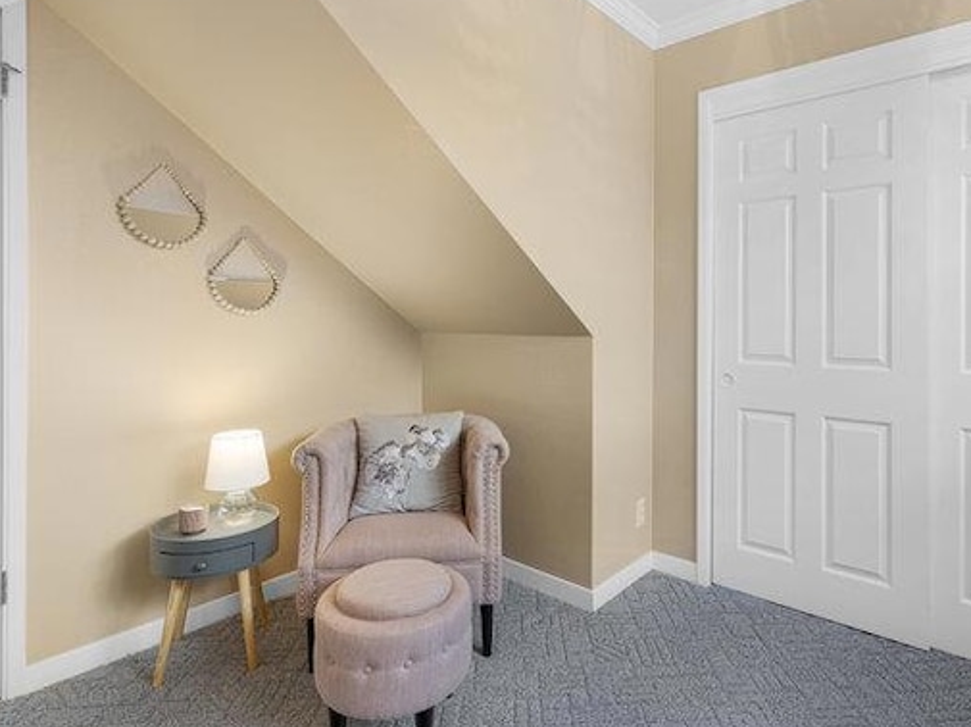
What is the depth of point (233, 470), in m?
2.201
